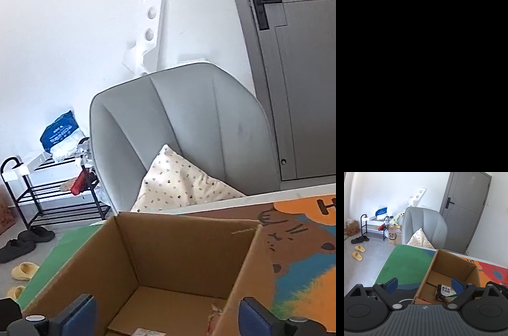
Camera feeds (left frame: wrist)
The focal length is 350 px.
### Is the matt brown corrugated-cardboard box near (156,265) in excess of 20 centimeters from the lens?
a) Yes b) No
a

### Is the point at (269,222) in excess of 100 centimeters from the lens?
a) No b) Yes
a

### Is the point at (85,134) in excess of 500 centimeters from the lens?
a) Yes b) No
b

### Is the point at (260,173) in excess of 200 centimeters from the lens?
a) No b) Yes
a

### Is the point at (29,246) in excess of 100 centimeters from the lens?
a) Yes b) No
a

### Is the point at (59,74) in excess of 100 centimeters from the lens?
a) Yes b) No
a

